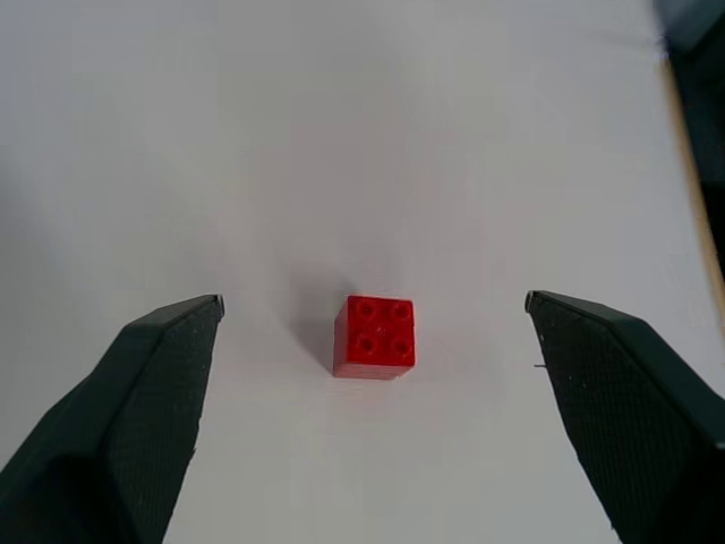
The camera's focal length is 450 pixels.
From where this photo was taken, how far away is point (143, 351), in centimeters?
I'd say 6.9 cm.
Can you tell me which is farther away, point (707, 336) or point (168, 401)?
Point (707, 336) is more distant.
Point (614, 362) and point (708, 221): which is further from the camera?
It would be point (708, 221).
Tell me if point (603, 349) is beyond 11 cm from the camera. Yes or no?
No.
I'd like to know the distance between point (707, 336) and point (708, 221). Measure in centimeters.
Roughly 9.4 cm.
